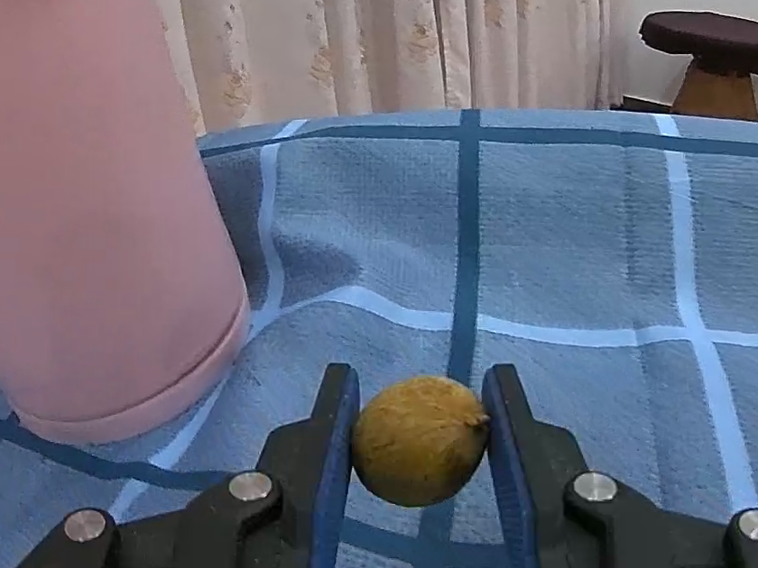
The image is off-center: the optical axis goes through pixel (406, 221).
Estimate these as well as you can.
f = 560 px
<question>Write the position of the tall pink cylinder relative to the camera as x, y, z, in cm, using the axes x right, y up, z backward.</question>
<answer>(-11.7, 2.6, -14.9)</answer>
